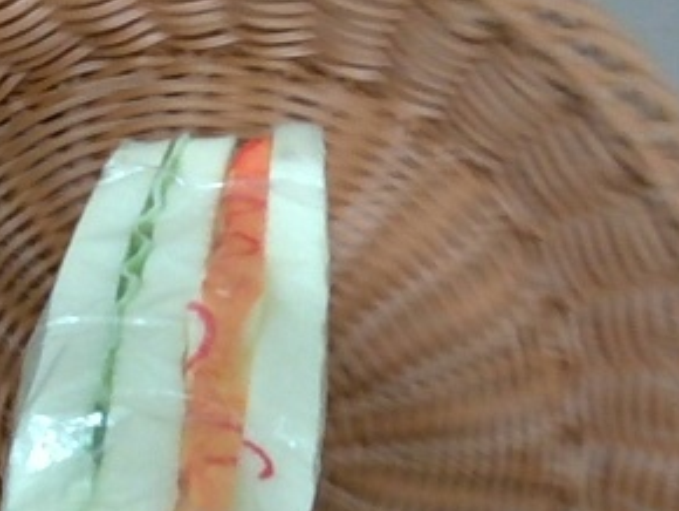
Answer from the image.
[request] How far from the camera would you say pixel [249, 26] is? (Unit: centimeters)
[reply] Estimated at 23.6 centimeters.
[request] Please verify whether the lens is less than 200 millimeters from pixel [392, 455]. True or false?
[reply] False.
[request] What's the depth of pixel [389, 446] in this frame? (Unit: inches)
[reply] Approximately 10.5 inches.
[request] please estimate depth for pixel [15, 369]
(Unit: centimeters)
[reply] Roughly 25.5 centimeters.
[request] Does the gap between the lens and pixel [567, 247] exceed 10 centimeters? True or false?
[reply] True.
